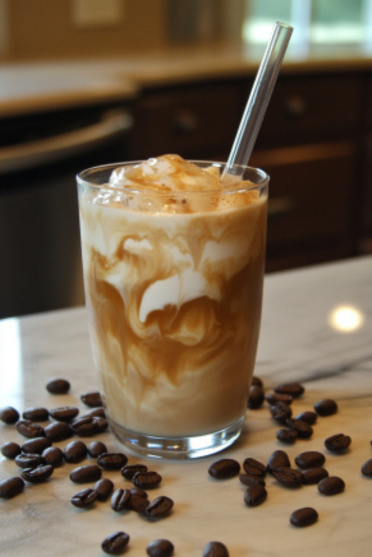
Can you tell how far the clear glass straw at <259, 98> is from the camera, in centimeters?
That's 52.1cm.

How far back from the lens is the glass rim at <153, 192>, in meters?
It's about 0.486m away.

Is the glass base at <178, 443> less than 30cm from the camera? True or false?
False

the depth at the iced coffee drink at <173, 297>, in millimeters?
Roughly 497mm.

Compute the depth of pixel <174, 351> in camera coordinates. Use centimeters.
It's 50.4cm away.

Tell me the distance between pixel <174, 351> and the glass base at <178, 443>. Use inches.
Straight line: 1.7in.

